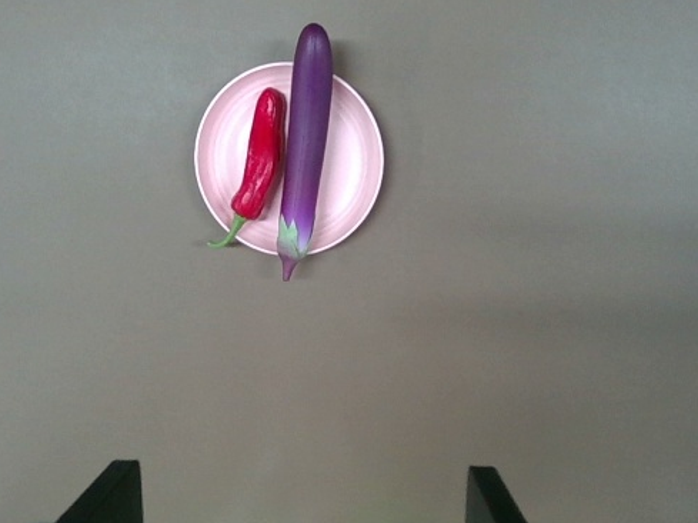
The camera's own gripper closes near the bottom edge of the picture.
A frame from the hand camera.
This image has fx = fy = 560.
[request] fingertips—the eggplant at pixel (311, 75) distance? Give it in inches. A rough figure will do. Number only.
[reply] 17
